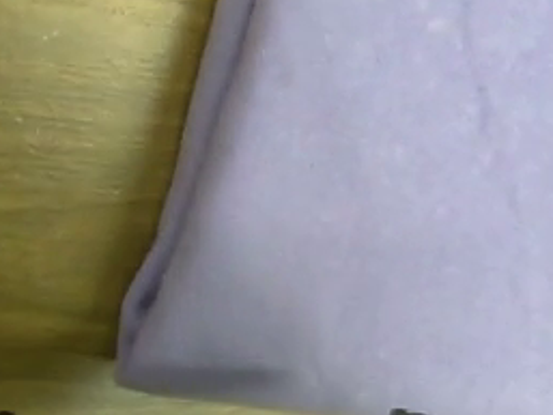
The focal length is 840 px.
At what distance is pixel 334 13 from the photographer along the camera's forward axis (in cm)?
17.1

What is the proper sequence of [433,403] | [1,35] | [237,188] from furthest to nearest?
[433,403] → [237,188] → [1,35]

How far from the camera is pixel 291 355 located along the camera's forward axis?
180 mm

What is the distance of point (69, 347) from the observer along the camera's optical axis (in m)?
0.161

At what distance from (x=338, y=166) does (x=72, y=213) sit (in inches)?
2.13

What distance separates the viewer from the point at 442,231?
18.7 centimetres

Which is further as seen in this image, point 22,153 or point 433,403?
point 433,403

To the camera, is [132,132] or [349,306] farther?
[349,306]

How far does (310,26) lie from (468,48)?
0.037 meters

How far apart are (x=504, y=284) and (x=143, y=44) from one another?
0.099 metres

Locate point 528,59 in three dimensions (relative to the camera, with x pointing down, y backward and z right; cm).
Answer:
(-3.2, -19.3, 5.5)

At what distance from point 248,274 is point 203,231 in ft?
0.044

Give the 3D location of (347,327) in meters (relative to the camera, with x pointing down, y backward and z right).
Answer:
(0.026, -0.183, 0.015)

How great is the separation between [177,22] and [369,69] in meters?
0.039

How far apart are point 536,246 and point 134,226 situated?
9.6cm

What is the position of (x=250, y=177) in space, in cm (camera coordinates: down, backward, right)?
(-0.6, -16.8, -0.5)

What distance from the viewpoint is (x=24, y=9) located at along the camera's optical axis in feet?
0.483

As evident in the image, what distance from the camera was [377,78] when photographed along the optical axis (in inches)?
6.89

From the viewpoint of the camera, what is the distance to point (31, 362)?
0.158 meters

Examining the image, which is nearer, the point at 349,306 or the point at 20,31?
the point at 20,31

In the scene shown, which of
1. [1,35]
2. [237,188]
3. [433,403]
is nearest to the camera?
[1,35]

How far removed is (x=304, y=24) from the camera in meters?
0.169

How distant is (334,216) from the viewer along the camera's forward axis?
0.175 metres
